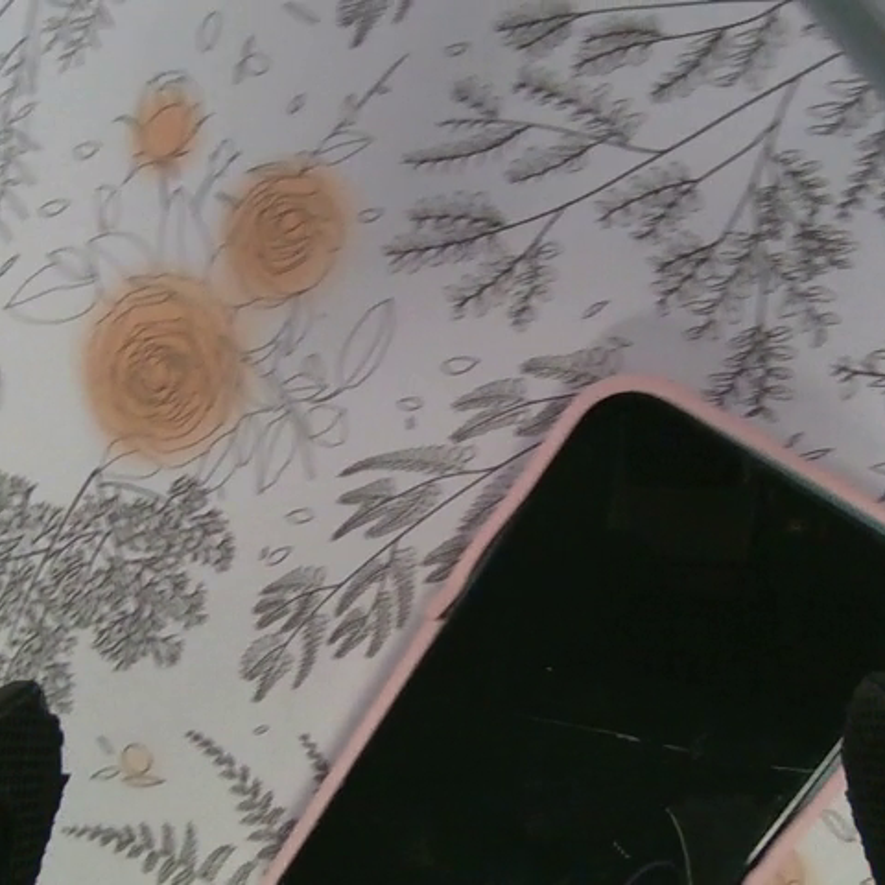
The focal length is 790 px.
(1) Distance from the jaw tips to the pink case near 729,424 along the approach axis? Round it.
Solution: Around 0.06m forward.
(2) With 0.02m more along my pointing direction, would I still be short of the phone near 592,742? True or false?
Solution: true
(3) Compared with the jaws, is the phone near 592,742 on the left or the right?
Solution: Right, judging by the image.
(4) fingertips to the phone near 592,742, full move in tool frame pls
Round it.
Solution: The gripper should go 0.03m to the right, 0.04m down and 0.04m forward.
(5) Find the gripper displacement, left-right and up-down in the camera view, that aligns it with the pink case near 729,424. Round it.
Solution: 0.05m to the right and 0.02m up.
